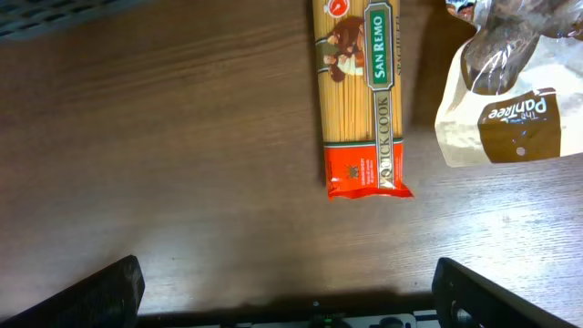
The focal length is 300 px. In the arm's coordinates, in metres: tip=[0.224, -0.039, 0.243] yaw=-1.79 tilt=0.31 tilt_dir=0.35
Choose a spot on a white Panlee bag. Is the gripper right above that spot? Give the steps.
White Panlee bag: pixel (506, 109)
Spot straight below the gripper: (326, 160)
Error right in the picture ≈ 0.168 m
Error up in the picture ≈ 0.055 m
Picture right, in the arm's axes = (cos(yaw), sin(yaw)) = (cos(-1.79), sin(-1.79)) = (-0.217, -0.976)
Picture up, in the arm's axes = (-sin(yaw), cos(yaw)) = (0.976, -0.217)
Move = error right * picture right + error up * picture up = 0.168 * (-0.217, -0.976) + 0.055 * (0.976, -0.217) = (0.017, -0.176) m
New position = tip + move = (0.224, -0.039) + (0.017, -0.176) = (0.241, -0.215) m
Distance to move = sqrt(0.017^2 + (-0.176)^2) = 0.177 m
Lined up (within 0.02 m)? 0.177 >= 0.02, so no
